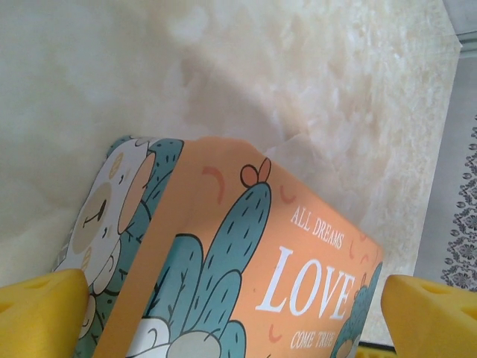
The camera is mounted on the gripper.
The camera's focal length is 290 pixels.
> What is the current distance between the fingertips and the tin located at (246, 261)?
0.9 centimetres
